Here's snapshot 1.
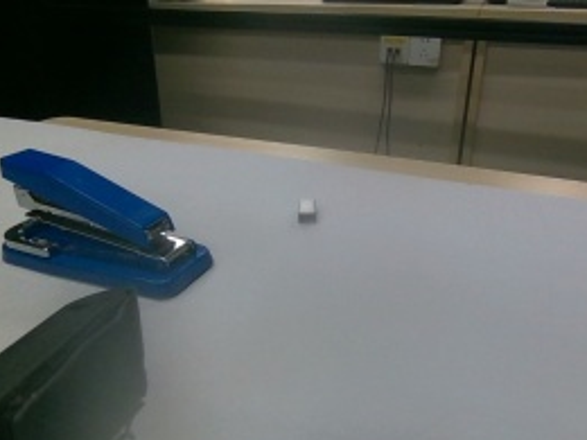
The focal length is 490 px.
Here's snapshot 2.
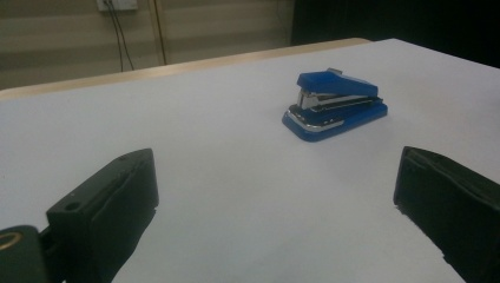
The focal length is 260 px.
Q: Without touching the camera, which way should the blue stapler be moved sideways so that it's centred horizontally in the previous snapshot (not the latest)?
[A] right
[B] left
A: A
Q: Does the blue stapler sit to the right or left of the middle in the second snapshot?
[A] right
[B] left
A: A
